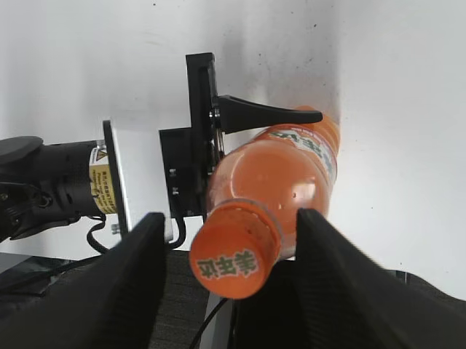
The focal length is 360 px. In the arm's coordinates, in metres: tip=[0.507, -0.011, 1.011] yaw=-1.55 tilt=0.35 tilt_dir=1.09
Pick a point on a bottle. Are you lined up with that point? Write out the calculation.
Bottle: at (280, 174)
Spot straight below the gripper: (236, 228)
Gap right in the image ≈ 0.009 m
Gap up in the image ≈ 0.010 m
Image right, in the arm's axes = (cos(yaw), sin(yaw)) = (cos(-1.55), sin(-1.55)) = (0.021, -1.000)
Image up, in the arm's axes = (-sin(yaw), cos(yaw)) = (1.000, 0.021)
Move = gap right × image right + gap up × image up = 0.009 × (0.021, -1.000) + 0.010 × (1.000, 0.021) = (0.010, -0.009) m
New position = tip + move = (0.507, -0.011) + (0.010, -0.009) = (0.517, -0.020) m
Length of the move = √(0.010² + (-0.009)²) = 0.013 m
Lined up (within 0.02 m)? 0.013 < 0.02, so yes
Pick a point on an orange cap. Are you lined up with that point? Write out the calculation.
Orange cap: at (235, 247)
Spot straight below the gripper: (236, 228)
Gap right in the image ≈ 0.001 m
Gap up in the image ≈ -0.006 m
Image right, in the arm's axes = (cos(yaw), sin(yaw)) = (cos(-1.55), sin(-1.55)) = (0.021, -1.000)
Image up, in the arm's axes = (-sin(yaw), cos(yaw)) = (1.000, 0.021)
Move = gap right × image right + gap up × image up = 0.001 × (0.021, -1.000) + (-0.006) × (1.000, 0.021) = (-0.006, -0.001) m
New position = tip + move = (0.507, -0.011) + (-0.006, -0.001) = (0.501, -0.012) m
Length of the move = √((-0.006)² + (-0.001)²) = 0.006 m
Lined up (within 0.02 m)? 0.006 < 0.02, so yes
